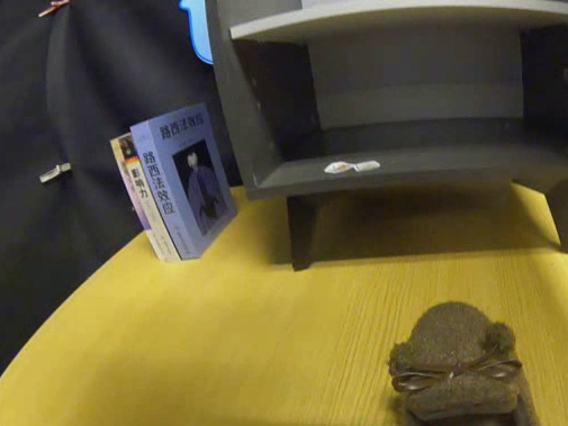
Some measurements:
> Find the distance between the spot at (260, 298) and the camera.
Its depth is about 0.408 meters.
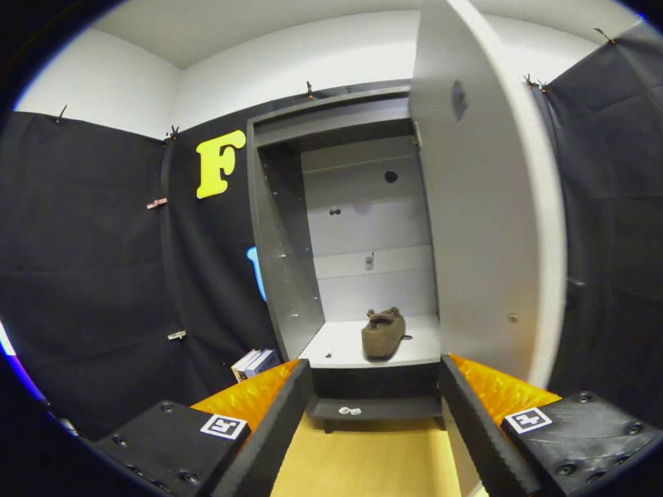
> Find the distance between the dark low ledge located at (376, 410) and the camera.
Its depth is about 0.548 meters.
